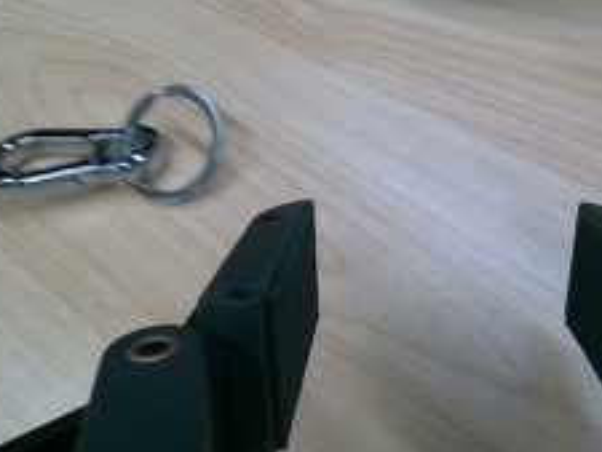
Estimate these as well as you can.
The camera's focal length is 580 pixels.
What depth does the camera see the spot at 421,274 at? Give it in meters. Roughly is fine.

about 0.13 m

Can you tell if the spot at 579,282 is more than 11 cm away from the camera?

no

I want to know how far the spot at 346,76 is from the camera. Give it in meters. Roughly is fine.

about 0.16 m

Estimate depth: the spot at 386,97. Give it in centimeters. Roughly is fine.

about 15 cm

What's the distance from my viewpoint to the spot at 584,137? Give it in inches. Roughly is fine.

about 5 in

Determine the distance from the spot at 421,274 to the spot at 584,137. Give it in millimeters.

about 54 mm

